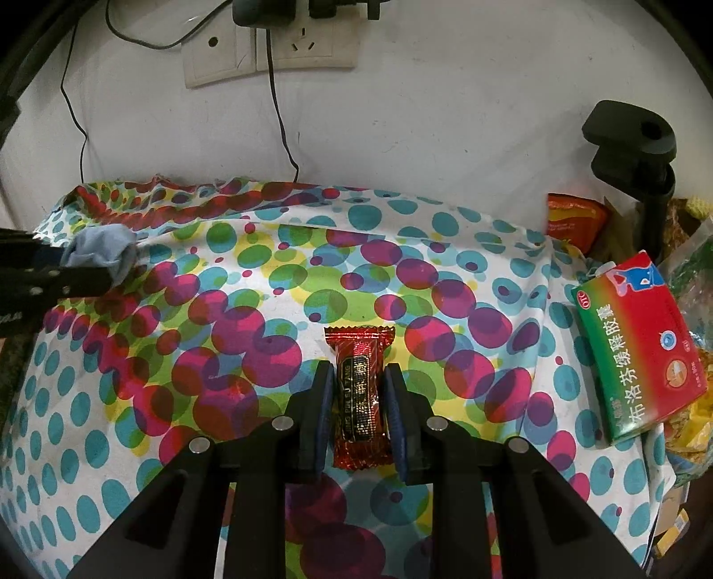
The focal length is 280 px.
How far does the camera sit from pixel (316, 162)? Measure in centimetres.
22 centimetres
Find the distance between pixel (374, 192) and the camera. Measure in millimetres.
228 millimetres
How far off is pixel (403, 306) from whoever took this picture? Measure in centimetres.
16 centimetres
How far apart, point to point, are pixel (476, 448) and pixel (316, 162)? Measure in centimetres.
24 centimetres
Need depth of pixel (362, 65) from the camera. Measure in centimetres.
15 centimetres
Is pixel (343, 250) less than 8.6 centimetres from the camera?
nope
